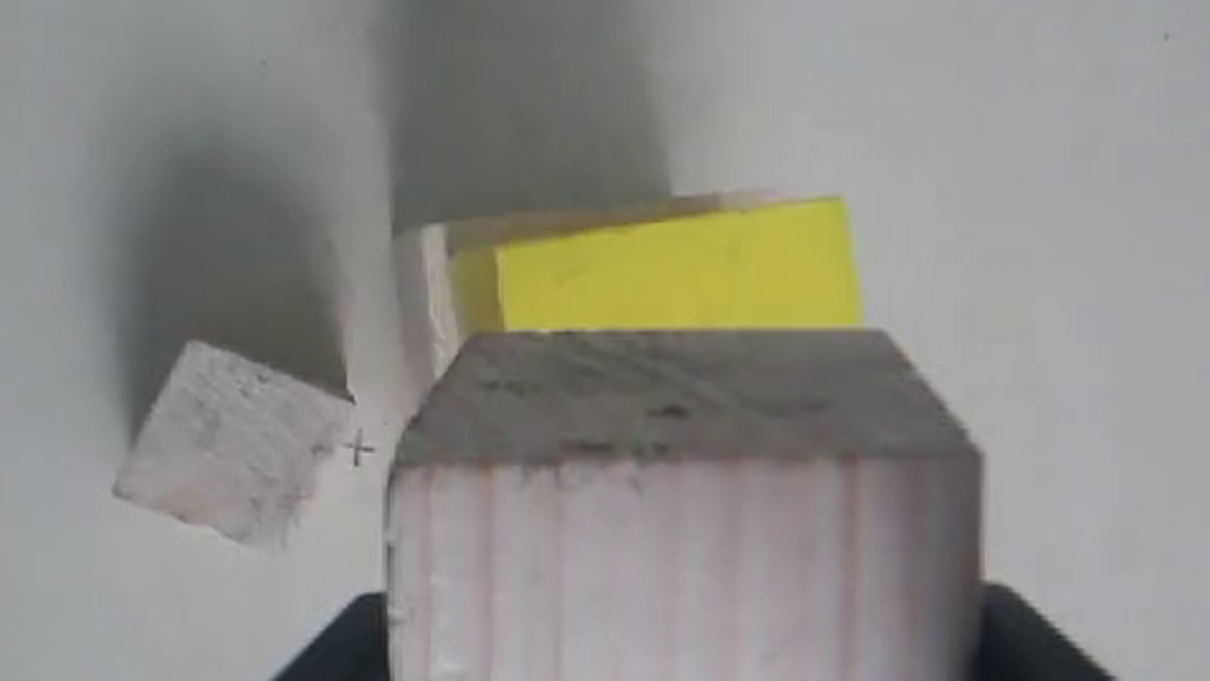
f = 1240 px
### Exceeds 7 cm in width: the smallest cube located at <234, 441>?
No

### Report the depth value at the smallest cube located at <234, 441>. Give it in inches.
10.9 in

